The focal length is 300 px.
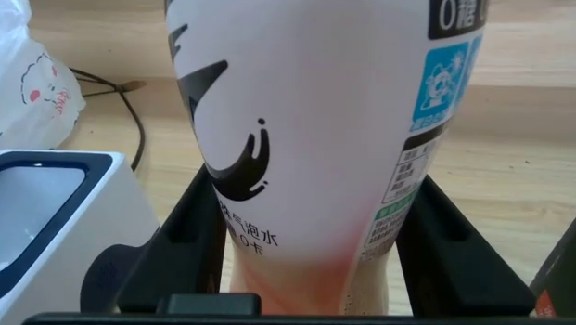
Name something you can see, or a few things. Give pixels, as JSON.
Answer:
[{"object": "bottle", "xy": [305, 135]}]

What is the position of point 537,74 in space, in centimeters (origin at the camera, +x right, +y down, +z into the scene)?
(29.1, -10.2, 35.4)

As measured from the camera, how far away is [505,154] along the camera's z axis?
10.57 inches

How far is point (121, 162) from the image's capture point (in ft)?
0.581

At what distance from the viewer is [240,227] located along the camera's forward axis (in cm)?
8.2

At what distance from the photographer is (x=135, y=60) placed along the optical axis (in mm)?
482

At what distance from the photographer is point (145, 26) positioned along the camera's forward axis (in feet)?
1.487

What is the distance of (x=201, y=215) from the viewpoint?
90 mm

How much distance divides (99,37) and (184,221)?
0.519m

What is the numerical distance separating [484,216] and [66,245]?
0.258 metres

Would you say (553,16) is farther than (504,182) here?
Yes

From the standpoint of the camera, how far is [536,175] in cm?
24.5

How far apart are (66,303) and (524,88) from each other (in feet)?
1.524

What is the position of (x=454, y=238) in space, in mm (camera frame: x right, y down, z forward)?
(45, 21, 82)

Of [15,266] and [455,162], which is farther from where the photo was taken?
[455,162]

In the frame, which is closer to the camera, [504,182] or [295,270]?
[295,270]

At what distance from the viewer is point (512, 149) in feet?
0.897

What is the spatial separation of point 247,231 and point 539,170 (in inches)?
10.83
